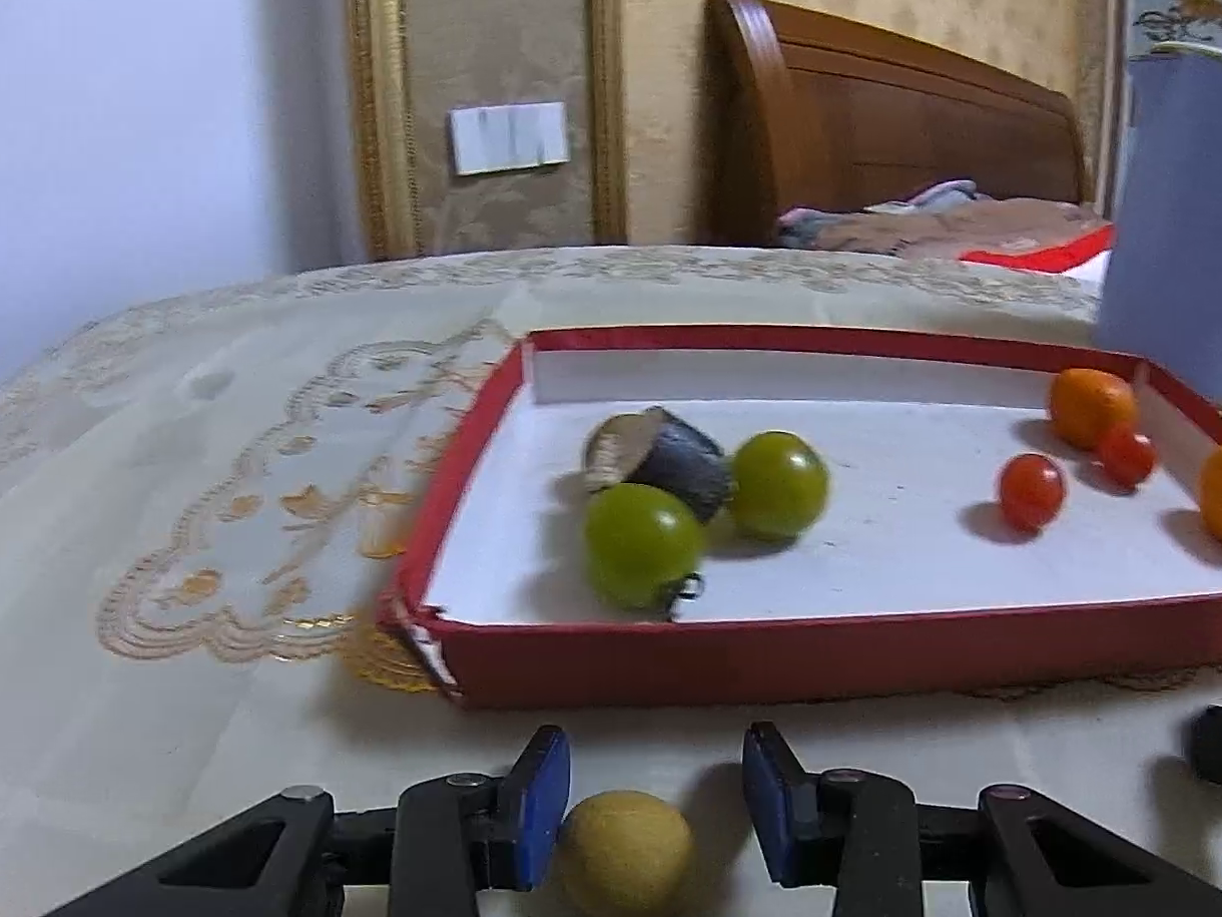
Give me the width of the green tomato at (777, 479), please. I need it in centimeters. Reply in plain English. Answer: Probably around 3.0 cm.
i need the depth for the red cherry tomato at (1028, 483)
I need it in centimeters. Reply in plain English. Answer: Around 23.6 cm.
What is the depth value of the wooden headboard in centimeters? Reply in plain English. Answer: The camera is 115.9 cm from the wooden headboard.
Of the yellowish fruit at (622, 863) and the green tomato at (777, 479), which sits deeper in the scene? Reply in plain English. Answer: the green tomato
